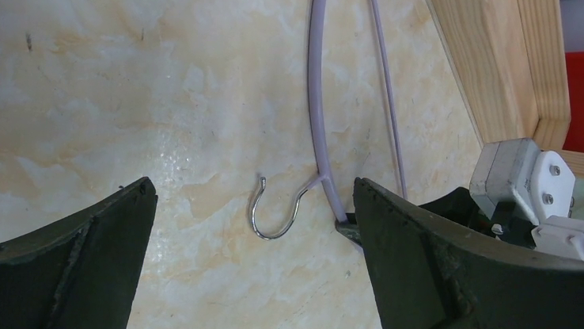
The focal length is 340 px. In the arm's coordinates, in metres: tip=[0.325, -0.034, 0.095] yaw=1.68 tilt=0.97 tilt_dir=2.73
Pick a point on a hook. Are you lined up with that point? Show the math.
Hook: at (254, 204)
Going straight down, the gripper lands at: (175, 165)
Gap right in the picture ~ 0.065 m
Gap up in the picture ~ -0.036 m
Picture right, in the arm's axes = (cos(yaw), sin(yaw)) = (cos(1.68), sin(1.68)) = (-0.109, 0.994)
Picture up, in the arm's axes = (-sin(yaw), cos(yaw)) = (-0.994, -0.109)
Move = gap right * picture right + gap up * picture up = 0.065 * (-0.109, 0.994) + (-0.036) * (-0.994, -0.109) = (0.029, 0.069) m
Goal = tip + move = (0.325, -0.034) + (0.029, 0.069) = (0.354, 0.035) m
Length of the move = sqrt(0.029**2 + 0.069**2) = 0.075 m
Lined up (within 0.02 m)? 0.075 >= 0.02, so no
